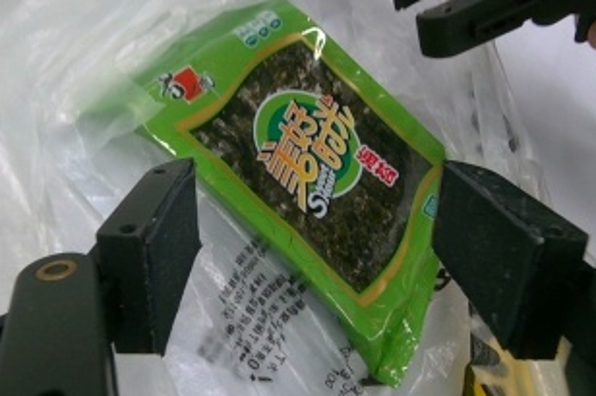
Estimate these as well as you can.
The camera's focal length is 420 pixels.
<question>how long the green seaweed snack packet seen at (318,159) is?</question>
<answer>Maybe 14.4 cm.</answer>
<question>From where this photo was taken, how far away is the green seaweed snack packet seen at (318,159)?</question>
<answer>The camera is 17.3 cm from the green seaweed snack packet seen at (318,159).</answer>
